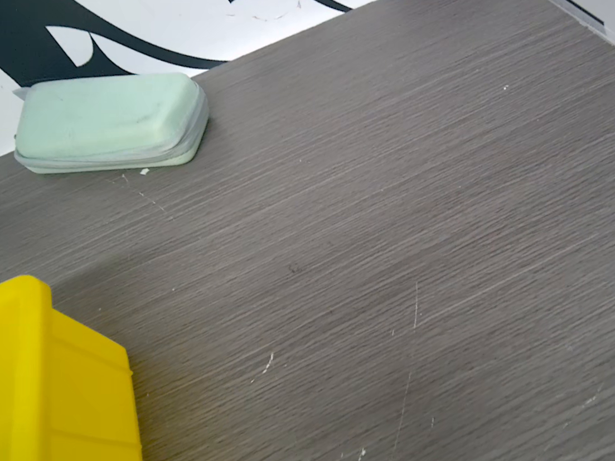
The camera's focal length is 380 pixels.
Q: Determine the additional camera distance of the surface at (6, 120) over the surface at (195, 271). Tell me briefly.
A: It's 17.0 centimeters deeper.
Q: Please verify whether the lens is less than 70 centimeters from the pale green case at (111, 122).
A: yes
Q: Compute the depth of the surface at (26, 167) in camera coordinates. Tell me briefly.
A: The depth is 38.2 centimeters.
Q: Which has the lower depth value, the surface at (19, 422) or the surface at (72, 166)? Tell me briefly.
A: The surface at (19, 422) is closer to the camera.
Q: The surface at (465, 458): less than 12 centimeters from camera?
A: no
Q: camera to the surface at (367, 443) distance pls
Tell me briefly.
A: Somewhere near 17.5 centimeters.
